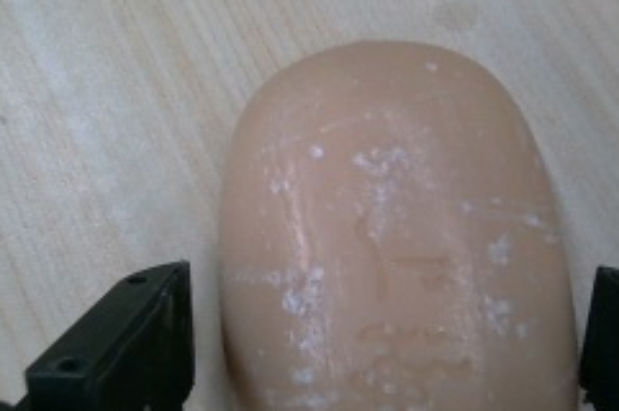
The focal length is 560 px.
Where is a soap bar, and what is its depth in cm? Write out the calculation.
Pixel: (399, 337)
Edge pixels: (222, 301), (568, 301)
Size in the image = 568 − 222 = 346 px
Actual size ≈ 4.9 cm
Distance = focal length × actual size / size in the image = 560 × 4.9 / 346 = 7.9 cm
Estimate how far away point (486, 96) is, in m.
0.091
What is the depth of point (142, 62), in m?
0.115
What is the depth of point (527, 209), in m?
0.077
